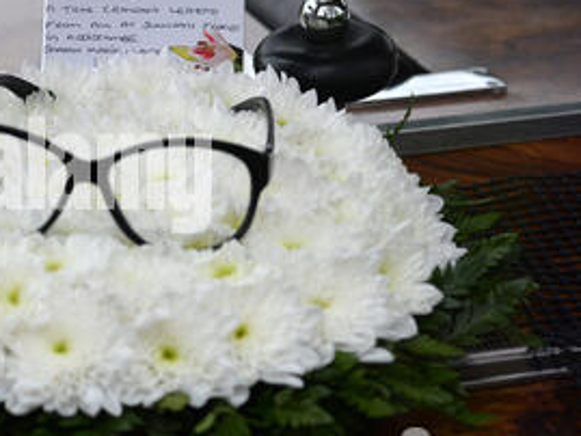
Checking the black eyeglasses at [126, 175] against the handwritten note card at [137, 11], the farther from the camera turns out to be the handwritten note card.
